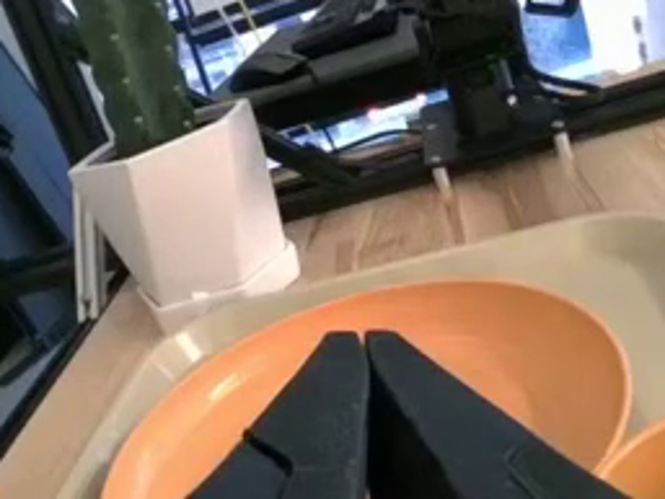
Is the spot at pixel (557, 192) set back farther from the camera than the spot at pixel (513, 358)? (Y/N) Y
So how far away from us is the spot at pixel (234, 29) in this picture? 136.5 in or so.
Is the distance from the camera to the spot at pixel (596, 373) smaller than the distance from the camera to the spot at pixel (115, 363)? (Y/N) Y
Which is further off, the spot at pixel (420, 298) or the spot at pixel (464, 40)? Looks like the spot at pixel (464, 40).
